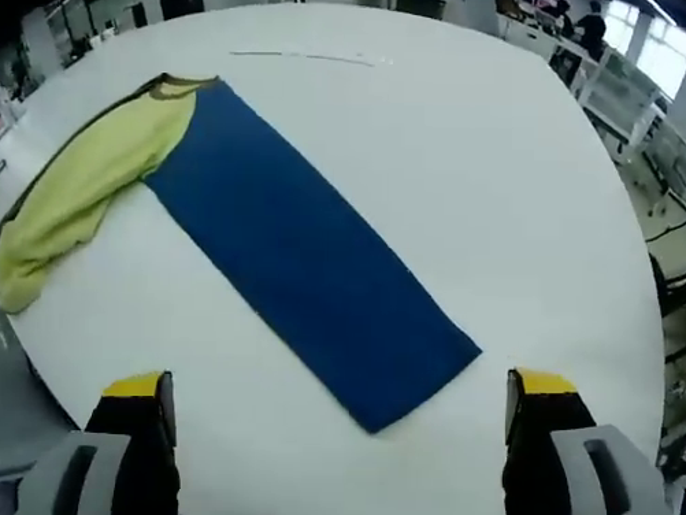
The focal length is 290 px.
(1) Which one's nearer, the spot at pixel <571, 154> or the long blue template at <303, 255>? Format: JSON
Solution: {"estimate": "long blue template at <303, 255>"}
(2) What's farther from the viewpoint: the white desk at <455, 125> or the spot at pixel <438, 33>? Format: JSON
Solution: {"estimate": "spot at pixel <438, 33>"}
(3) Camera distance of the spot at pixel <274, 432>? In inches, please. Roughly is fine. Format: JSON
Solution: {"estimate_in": 5}
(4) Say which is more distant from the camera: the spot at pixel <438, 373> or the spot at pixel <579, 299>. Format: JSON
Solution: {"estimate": "spot at pixel <579, 299>"}
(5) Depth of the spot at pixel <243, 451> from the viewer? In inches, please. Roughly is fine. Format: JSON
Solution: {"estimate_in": 5}
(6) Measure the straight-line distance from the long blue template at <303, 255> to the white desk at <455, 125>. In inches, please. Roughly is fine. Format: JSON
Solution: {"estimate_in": 10}
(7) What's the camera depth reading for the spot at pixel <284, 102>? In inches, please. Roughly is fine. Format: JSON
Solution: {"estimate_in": 12}
